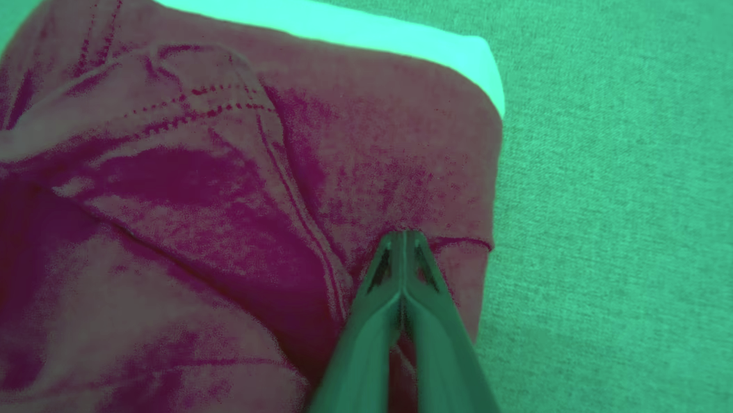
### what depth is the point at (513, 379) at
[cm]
Around 11.5 cm.

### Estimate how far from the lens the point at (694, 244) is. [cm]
11.6 cm, roughly.

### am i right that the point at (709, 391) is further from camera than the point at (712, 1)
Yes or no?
No.

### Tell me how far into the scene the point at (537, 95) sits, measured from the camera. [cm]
Close to 13.7 cm.

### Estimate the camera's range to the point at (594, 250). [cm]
I'd say 12.0 cm.

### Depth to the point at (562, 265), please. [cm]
12.0 cm.

